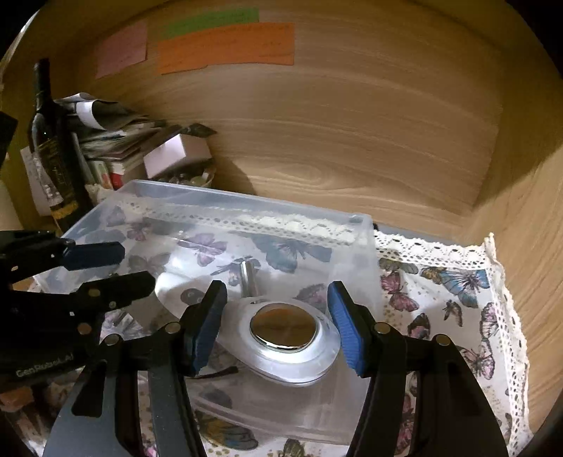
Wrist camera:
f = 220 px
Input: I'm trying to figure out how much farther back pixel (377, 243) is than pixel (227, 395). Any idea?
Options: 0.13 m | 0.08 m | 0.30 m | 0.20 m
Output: 0.13 m
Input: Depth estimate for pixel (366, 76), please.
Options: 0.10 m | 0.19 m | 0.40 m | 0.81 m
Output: 0.19 m
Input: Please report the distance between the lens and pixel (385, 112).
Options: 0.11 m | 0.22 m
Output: 0.22 m
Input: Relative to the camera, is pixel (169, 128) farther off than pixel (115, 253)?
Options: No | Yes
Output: Yes
